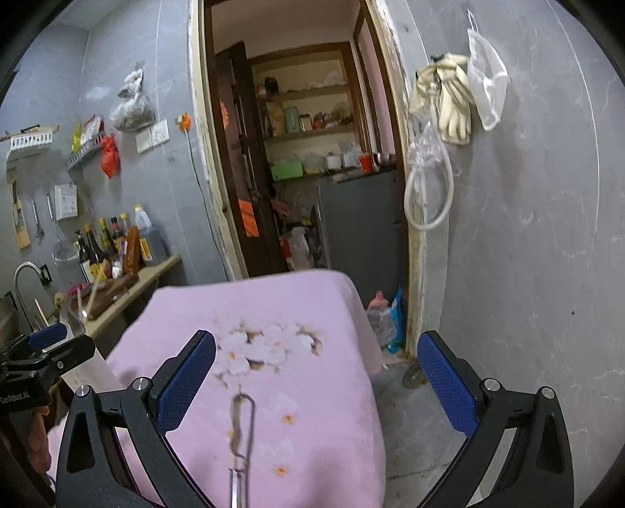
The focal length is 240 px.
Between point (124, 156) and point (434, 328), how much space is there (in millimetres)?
1573

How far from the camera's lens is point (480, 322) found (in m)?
0.61

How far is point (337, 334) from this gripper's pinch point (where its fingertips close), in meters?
0.23

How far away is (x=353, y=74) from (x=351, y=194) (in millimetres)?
1285

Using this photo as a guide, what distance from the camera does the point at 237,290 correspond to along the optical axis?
1.657 ft

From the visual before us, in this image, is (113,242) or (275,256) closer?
(113,242)

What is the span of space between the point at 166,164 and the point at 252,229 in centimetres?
88.1

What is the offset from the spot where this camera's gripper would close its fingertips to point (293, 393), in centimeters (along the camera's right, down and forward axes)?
(-2.5, 11.5, 12.4)

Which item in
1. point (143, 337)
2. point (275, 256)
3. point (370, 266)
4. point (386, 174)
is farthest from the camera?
point (275, 256)

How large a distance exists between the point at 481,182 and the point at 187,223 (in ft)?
3.28

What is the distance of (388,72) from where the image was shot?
0.62 m

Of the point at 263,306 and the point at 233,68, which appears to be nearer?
the point at 263,306

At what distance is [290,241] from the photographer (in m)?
1.77

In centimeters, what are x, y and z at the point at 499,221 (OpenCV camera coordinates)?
(47.3, -10.8, 47.3)

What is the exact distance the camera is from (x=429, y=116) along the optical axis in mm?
531

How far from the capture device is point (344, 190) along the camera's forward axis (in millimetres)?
1128

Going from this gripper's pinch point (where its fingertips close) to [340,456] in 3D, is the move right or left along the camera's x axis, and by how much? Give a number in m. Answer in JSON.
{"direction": "right", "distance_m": 0.024}

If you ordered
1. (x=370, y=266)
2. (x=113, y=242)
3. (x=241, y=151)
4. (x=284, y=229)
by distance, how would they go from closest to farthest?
(x=113, y=242)
(x=370, y=266)
(x=241, y=151)
(x=284, y=229)

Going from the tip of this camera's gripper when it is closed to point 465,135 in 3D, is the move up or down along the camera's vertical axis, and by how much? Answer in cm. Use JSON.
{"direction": "up", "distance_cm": 38.4}

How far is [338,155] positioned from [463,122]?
1.52 metres

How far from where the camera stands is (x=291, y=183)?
198.6 centimetres

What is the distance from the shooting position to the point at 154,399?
5.7 cm

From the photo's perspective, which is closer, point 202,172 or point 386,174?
point 202,172

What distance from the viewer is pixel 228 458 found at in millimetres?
173

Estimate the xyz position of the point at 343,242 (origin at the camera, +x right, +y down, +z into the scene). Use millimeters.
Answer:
(149, -109, 1234)

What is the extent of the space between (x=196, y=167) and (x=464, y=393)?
3.038 ft

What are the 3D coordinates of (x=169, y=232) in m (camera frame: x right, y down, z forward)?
(-0.585, -0.126, 0.841)
